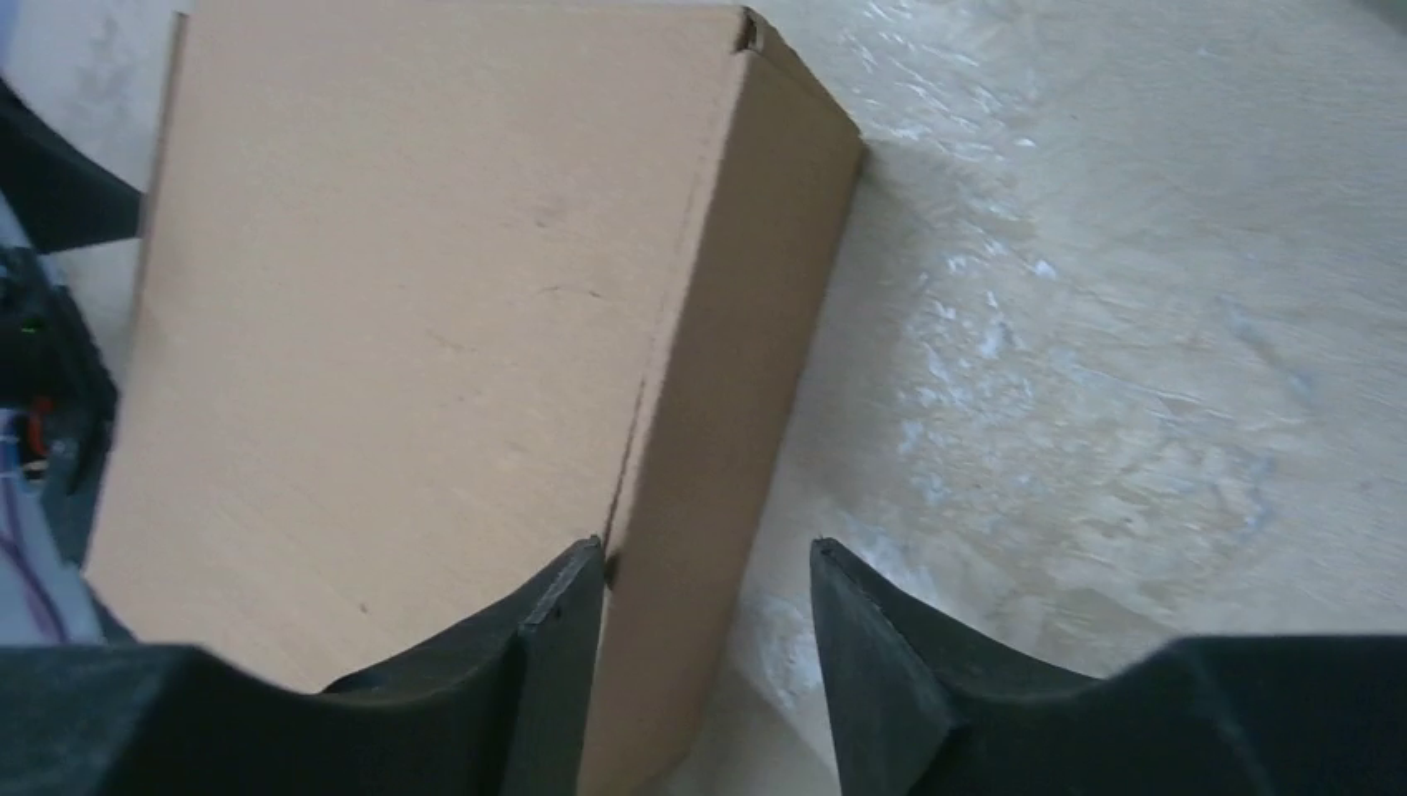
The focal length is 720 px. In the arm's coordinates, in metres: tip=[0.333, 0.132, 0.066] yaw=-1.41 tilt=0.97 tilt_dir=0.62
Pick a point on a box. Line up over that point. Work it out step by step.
Box: pixel (495, 223)
Spot straight below the gripper: (820, 507)
Gap right in the picture ~ -0.056 m
Gap up in the picture ~ 0.071 m
Picture right, in the arm's axes = (cos(yaw), sin(yaw)) = (cos(-1.41), sin(-1.41)) = (0.160, -0.987)
Picture up, in the arm's axes = (-sin(yaw), cos(yaw)) = (0.987, 0.160)
Move = gap right * picture right + gap up * picture up = -0.056 * (0.160, -0.987) + 0.071 * (0.987, 0.160) = (0.061, 0.067) m
New position = tip + move = (0.333, 0.132) + (0.061, 0.067) = (0.394, 0.199) m
Length of the move = sqrt(0.061**2 + 0.067**2) = 0.091 m
Lined up before moving (within 0.02 m)? 0.091 >= 0.02, so no
